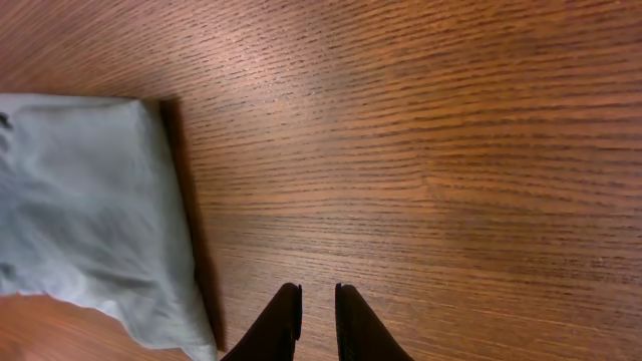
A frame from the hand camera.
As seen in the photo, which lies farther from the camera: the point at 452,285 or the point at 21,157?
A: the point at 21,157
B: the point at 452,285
A
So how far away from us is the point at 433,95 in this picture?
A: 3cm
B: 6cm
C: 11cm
C
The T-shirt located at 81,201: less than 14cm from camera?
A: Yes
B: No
B
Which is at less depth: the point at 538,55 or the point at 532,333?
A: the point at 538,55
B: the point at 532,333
A
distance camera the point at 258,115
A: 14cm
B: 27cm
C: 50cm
A
